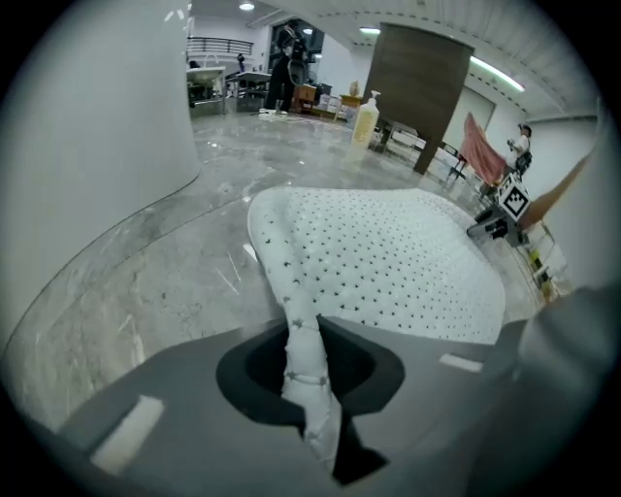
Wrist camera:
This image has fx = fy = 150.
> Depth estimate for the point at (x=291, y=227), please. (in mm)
135 mm.
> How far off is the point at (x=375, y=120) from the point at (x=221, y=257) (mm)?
905 mm.
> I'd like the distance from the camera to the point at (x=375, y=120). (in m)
0.577 m.
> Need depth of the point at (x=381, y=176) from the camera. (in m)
0.414 m.
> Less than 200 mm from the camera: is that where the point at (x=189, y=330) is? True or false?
True.
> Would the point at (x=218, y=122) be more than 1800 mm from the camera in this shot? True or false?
False.
